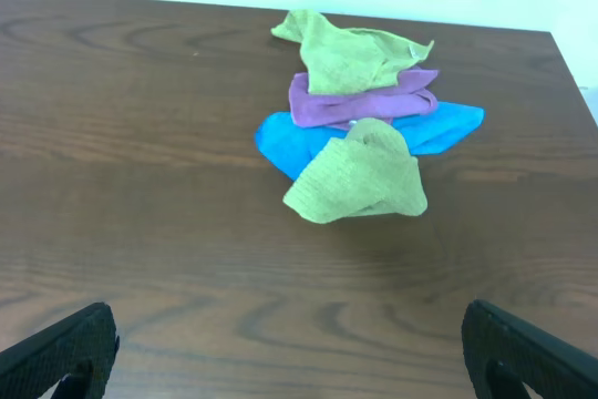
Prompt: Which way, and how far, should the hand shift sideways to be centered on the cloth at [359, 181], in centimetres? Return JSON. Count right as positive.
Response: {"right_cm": 8.4}

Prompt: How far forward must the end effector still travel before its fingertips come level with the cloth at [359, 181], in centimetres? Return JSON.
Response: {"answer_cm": 30.9}

